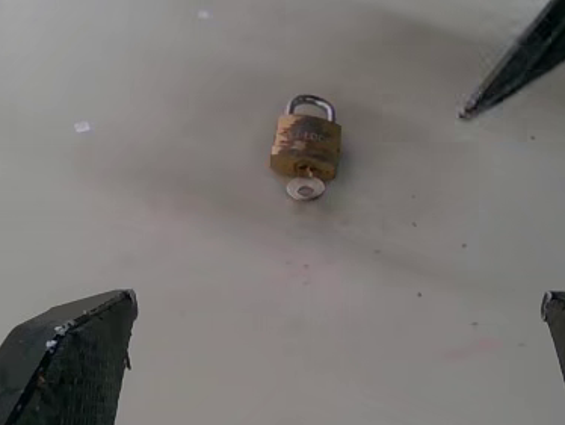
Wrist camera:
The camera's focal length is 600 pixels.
measured distance the point at (324,300) to the point at (455,339) (inches): 1.5
the point at (286,360) z distance from camera (inches): 5.8
depth to the point at (268,333) (inches): 6.0
camera-to-point at (327,342) distance (inches): 6.1
sensor-to-point at (135,214) distance (inches): 7.0
direct distance the point at (135,214)–the point at (286,360) (inches): 2.6
